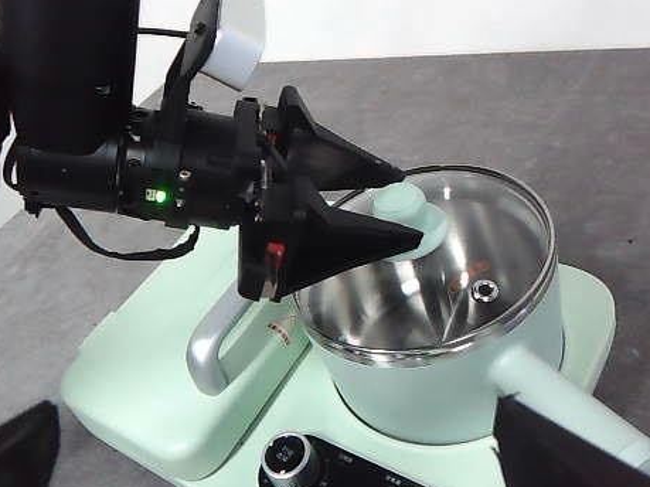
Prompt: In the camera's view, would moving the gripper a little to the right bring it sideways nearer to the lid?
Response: yes

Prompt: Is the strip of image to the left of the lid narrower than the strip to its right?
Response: no

